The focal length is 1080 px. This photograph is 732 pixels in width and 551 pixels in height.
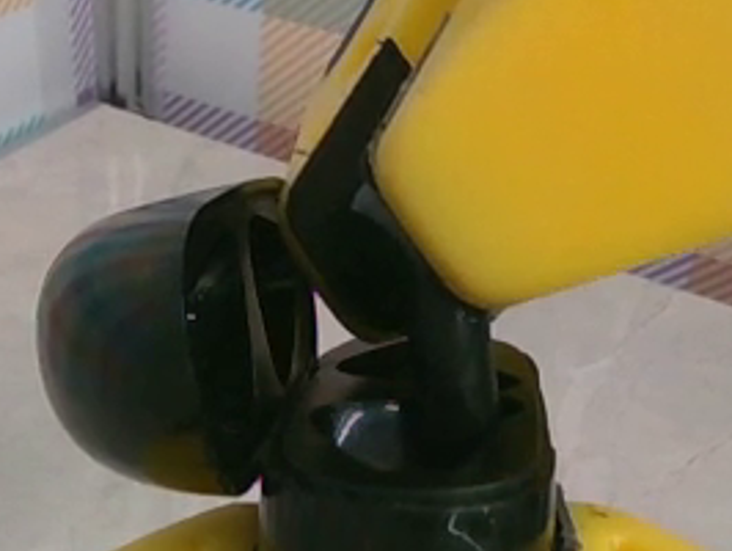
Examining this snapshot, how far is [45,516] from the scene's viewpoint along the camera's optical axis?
0.483 meters

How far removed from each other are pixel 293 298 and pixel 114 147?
0.698 meters

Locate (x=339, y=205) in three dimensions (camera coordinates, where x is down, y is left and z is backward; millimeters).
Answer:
(-6, 2, -95)

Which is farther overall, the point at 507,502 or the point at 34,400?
the point at 34,400

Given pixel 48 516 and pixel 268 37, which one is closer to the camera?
pixel 48 516

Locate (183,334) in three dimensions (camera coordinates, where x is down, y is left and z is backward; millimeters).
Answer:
(4, 11, -68)

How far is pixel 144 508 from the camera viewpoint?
1.608 feet

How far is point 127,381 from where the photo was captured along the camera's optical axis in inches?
2.76

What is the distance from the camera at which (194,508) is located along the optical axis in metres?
0.493

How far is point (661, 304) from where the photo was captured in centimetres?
66.0

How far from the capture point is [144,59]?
0.868m

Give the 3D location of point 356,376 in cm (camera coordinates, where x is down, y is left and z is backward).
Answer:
(0.7, 0.1, -8.4)

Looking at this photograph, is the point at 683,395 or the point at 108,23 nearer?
the point at 683,395

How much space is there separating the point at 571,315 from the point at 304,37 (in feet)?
1.020

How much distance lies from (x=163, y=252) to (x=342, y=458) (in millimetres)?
18

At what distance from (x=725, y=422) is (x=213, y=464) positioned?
21.27 inches

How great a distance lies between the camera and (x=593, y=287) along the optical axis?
0.669 m

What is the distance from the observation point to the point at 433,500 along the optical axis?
6.7cm

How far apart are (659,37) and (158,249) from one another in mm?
36

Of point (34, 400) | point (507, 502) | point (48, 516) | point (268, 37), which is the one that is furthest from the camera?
point (268, 37)

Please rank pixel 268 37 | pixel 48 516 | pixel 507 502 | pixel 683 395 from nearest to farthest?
pixel 507 502 < pixel 48 516 < pixel 683 395 < pixel 268 37

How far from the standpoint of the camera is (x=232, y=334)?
0.251ft

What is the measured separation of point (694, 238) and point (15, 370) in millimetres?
528
